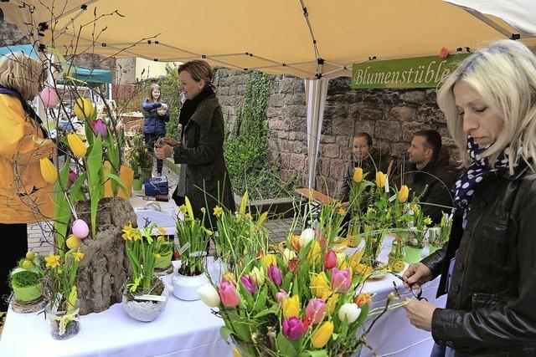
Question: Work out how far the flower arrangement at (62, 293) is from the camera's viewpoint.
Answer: About 1.87 meters

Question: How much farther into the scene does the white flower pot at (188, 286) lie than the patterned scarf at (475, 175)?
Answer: About 0.39 meters

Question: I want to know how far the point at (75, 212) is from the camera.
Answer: About 1.98 meters

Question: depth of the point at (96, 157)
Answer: About 1.94 meters

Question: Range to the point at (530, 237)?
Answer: About 1.51 meters

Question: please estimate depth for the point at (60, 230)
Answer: About 2.00 meters

